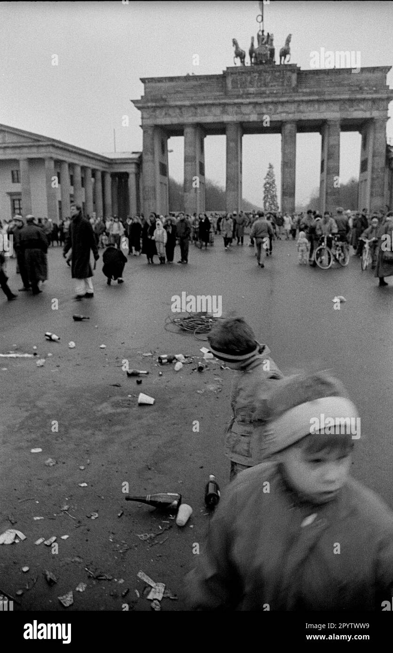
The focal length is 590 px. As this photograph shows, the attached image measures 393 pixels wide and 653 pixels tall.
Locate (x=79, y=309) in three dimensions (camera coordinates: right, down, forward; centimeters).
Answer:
(-228, -33, 1148)

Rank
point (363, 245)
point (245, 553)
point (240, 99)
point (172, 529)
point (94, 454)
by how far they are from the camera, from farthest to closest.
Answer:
point (240, 99) > point (363, 245) > point (94, 454) > point (172, 529) > point (245, 553)

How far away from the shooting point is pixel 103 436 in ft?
16.8

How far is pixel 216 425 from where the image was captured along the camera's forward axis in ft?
17.5

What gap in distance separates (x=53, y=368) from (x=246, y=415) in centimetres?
445

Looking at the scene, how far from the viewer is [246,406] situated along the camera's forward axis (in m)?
3.47

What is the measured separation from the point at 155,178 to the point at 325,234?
47.6 metres

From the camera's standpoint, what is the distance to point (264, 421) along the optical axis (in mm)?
3123

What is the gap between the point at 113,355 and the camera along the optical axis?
7.96m

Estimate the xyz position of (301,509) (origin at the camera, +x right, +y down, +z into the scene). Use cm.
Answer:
(29, 50, 162)

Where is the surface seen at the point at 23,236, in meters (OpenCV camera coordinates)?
(-4.09, -2.14, 13.96)

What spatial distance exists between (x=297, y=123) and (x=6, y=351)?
197 feet

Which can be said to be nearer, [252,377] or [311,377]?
[311,377]

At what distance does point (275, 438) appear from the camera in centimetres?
164

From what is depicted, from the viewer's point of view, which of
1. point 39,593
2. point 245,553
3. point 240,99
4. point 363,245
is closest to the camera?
point 245,553

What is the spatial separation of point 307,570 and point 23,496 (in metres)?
2.95

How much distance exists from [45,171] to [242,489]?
57407 mm

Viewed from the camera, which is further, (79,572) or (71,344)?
(71,344)

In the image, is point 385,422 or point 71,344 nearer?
point 385,422

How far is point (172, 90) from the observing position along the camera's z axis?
63.1 meters

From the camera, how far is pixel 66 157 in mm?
57438

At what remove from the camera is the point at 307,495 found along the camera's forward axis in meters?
1.59

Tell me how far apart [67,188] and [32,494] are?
5630cm
